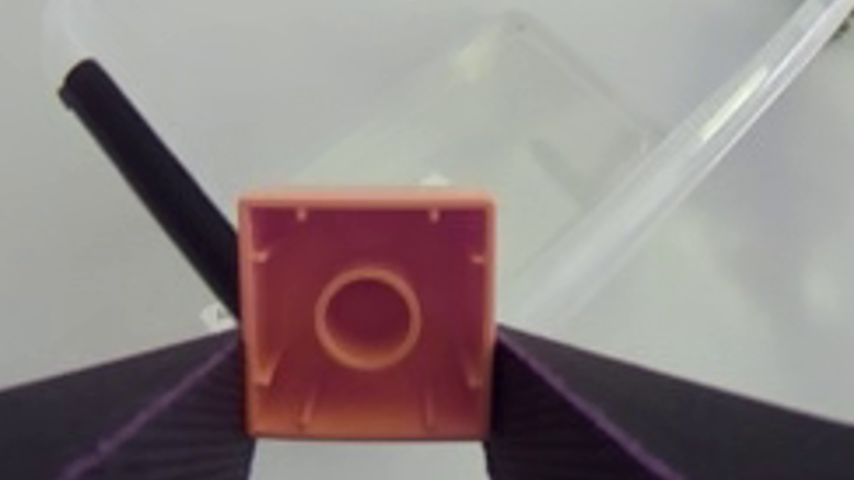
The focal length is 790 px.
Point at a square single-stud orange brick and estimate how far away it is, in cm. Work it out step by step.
Pixel: (365, 261)
Opposite edges: (365, 190), (365, 439)
Size in pixels = 439 - 190 = 249 px
True size: about 3.2 cm
Distance from the camera = focal length * true size / size in pixels = 790 * 3.2 / 249 = 10.2 cm
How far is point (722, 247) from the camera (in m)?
0.39
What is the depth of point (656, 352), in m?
0.37
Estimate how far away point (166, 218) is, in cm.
21.1
